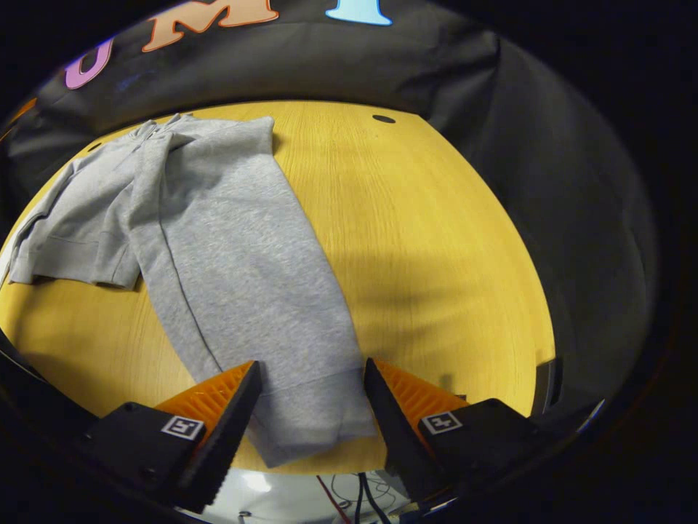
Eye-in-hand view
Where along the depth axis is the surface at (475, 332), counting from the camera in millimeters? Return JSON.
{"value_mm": 182}
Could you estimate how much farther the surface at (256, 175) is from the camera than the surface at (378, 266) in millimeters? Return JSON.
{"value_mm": 36}
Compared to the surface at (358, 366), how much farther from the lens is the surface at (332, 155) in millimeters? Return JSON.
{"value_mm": 151}
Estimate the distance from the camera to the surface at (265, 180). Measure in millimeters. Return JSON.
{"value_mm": 234}
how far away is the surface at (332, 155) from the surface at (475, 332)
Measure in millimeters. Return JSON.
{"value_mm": 297}
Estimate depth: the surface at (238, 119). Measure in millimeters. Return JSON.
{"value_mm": 363}
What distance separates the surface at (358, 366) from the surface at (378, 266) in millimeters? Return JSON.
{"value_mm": 96}
